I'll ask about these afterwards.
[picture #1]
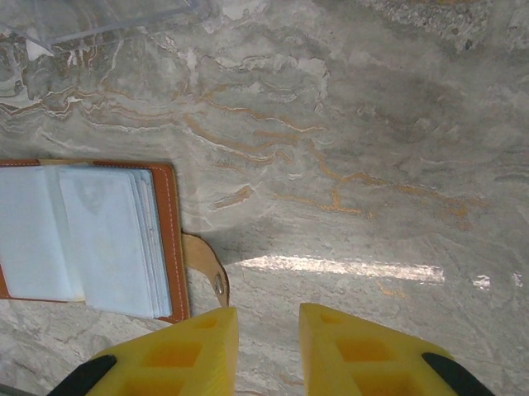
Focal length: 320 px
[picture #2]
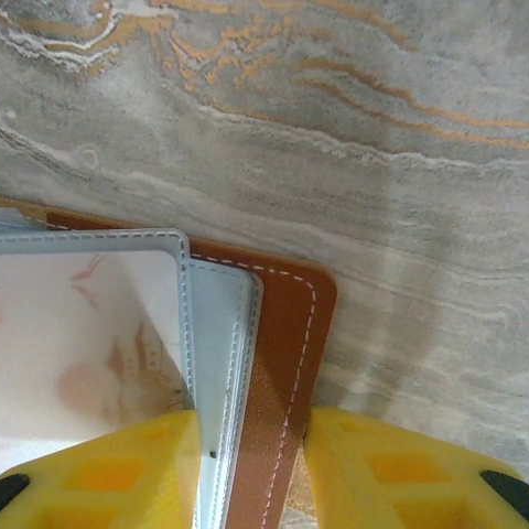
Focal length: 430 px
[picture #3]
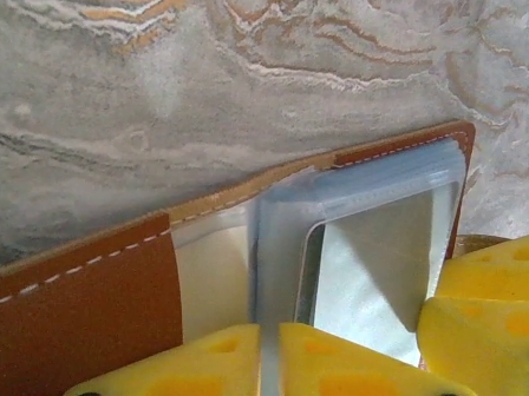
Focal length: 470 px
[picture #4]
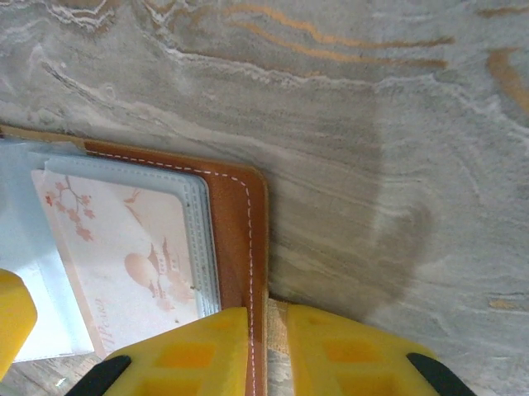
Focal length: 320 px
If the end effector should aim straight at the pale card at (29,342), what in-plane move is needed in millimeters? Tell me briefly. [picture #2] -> Just 47 millimeters left and 19 millimeters up.
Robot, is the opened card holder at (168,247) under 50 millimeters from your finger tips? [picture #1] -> no
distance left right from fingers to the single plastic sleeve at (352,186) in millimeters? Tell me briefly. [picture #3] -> Probably 17 millimeters right.
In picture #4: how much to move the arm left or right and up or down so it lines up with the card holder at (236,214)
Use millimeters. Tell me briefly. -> About 8 millimeters left and 33 millimeters up.
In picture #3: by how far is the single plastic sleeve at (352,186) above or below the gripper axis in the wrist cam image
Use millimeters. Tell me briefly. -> Should be 28 millimeters up.
